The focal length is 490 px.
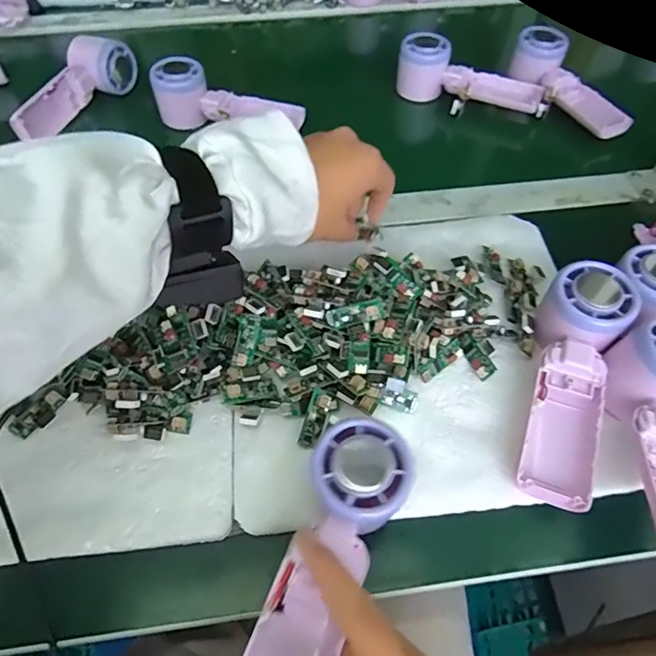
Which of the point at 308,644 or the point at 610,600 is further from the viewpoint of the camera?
the point at 610,600

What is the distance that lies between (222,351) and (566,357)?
0.24 metres

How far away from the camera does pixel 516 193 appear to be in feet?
1.59

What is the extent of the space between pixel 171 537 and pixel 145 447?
6.0 centimetres

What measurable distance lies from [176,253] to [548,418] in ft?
0.82

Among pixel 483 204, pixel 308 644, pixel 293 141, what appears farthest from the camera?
pixel 483 204

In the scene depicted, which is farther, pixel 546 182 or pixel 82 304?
pixel 546 182

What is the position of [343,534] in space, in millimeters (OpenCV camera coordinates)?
(8, 113, 266)

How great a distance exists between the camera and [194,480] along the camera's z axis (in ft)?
1.02

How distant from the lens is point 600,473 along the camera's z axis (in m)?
0.32

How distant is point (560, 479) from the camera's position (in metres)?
0.29

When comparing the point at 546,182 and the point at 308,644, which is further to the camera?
the point at 546,182

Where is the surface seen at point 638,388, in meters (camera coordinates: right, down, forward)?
(0.200, 0.039, 0.314)

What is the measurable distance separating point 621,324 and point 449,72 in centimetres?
36.7

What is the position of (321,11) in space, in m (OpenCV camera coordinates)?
(-0.010, -0.454, 0.699)

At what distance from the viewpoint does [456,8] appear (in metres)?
0.71

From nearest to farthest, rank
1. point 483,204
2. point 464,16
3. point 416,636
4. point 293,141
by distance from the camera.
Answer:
point 293,141 → point 416,636 → point 483,204 → point 464,16

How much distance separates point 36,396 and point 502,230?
391 mm

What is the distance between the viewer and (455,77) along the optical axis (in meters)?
0.54

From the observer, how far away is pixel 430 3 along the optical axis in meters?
0.69

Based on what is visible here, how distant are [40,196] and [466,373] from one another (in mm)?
282

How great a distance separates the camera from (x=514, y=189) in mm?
485

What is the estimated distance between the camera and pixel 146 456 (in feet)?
1.04
